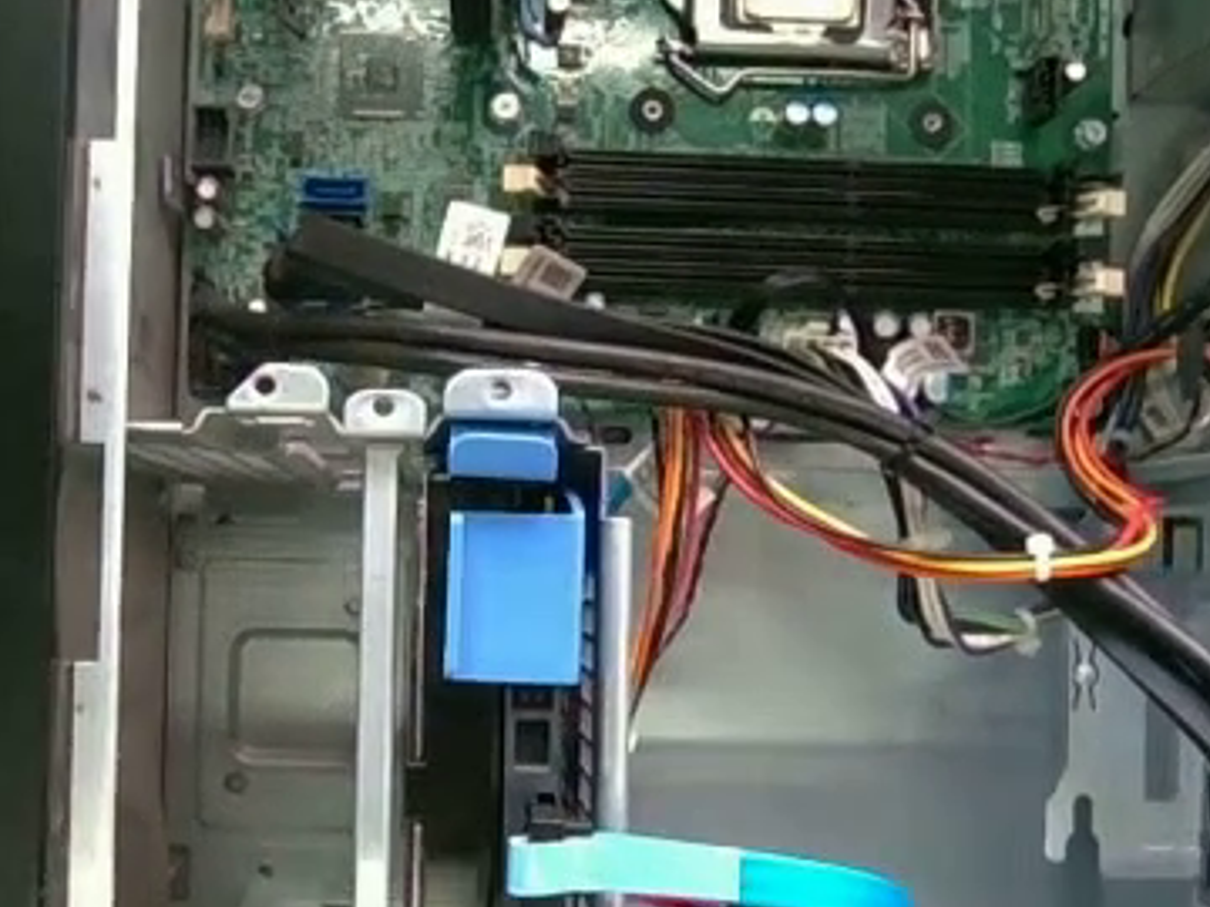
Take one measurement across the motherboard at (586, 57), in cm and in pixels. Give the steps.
True span ≈ 24.5 cm
Edge pixels: (197, 46), (1114, 72)
Span in the image = √((1114 − 197)² + (72 − 46)²) = 917 px
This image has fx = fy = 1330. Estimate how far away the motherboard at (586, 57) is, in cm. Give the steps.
Distance = focal length × true span ÷ span in the image = 1330 × 24.5 ÷ 917 = 35.5 cm
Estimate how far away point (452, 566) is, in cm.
20.3
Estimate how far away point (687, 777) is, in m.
0.361
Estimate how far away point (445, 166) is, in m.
0.347
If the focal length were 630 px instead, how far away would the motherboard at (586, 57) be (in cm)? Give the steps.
Distance = focal length × true span ÷ span in the image = 630 × 24.5 ÷ 917 = 16.8 cm
